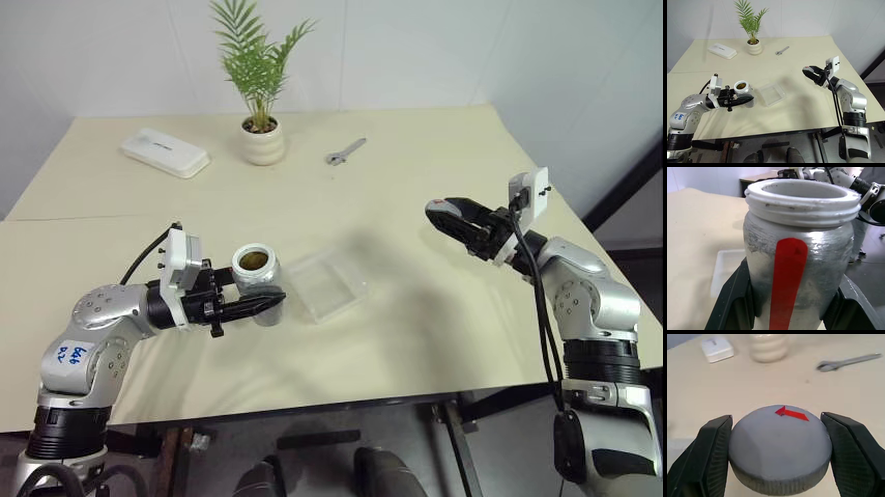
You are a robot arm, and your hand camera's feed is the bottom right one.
Q: How wide is the round grey lid @ [779, 449], so I know how far to open the claw, in centimetres?
A: 4.4 cm.
Q: Guess how far the round grey lid @ [779, 449] is from the lens. Measure in centimetres.
A: 8.1 cm.
